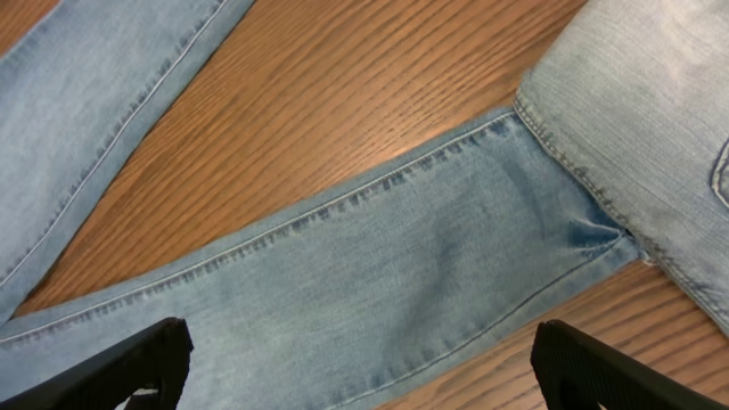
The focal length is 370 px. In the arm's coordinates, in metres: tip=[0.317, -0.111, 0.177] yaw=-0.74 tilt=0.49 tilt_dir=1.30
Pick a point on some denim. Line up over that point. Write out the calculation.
Denim: at (621, 104)
Spot straight below the gripper: (420, 252)
Gap right in the picture ≈ 0.119 m
Gap up in the picture ≈ 0.095 m
Picture right, in the arm's axes = (cos(yaw), sin(yaw)) = (cos(-0.74), sin(-0.74)) = (0.738, -0.674)
Picture up, in the arm's axes = (-sin(yaw), cos(yaw)) = (0.674, 0.738)
Move = gap right · picture right + gap up · picture up = 0.119 · (0.738, -0.674) + 0.095 · (0.674, 0.738) = (0.152, -0.010) m
Target = tip + move = (0.317, -0.111) + (0.152, -0.010) = (0.469, -0.121) m
Distance to move = √(0.152² + (-0.010)²) = 0.152 m
Lined up before moving (within 0.02 m)? 0.152 ≥ 0.02, so no
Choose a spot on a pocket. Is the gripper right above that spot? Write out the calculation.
Pocket: at (720, 178)
Spot straight below the gripper: (420, 252)
Gap right in the picture ≈ 0.166 m
Gap up in the picture ≈ 0.051 m
Picture right, in the arm's axes = (cos(yaw), sin(yaw)) = (cos(-0.74), sin(-0.74)) = (0.738, -0.674)
Picture up, in the arm's axes = (-sin(yaw), cos(yaw)) = (0.674, 0.738)
Move = gap right · picture right + gap up · picture up = 0.166 · (0.738, -0.674) + 0.051 · (0.674, 0.738) = (0.157, -0.074) m
Target = tip + move = (0.317, -0.111) + (0.157, -0.074) = (0.474, -0.185) m
Distance to move = √(0.157² + (-0.074)²) = 0.174 m
Lined up (within 0.02 m)? 0.174 ≥ 0.02, so no
